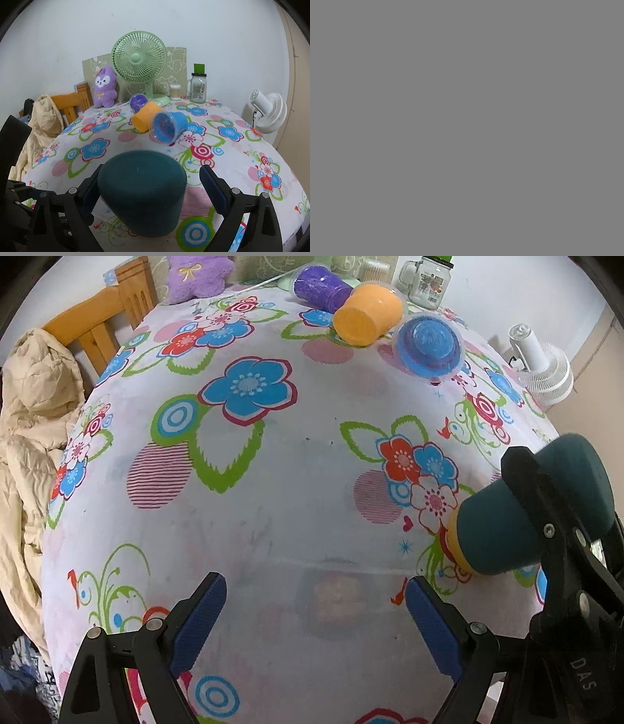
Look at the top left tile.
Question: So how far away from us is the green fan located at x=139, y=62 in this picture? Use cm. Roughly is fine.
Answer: ~37 centimeters

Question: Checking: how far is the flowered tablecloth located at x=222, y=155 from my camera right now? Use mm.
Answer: ~225 millimeters

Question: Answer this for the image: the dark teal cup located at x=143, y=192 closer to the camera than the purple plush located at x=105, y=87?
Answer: yes

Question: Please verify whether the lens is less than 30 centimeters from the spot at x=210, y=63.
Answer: no

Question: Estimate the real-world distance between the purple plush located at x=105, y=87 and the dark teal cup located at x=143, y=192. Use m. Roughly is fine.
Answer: ~0.59 meters

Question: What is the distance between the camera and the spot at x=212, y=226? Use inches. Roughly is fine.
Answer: ~4 inches

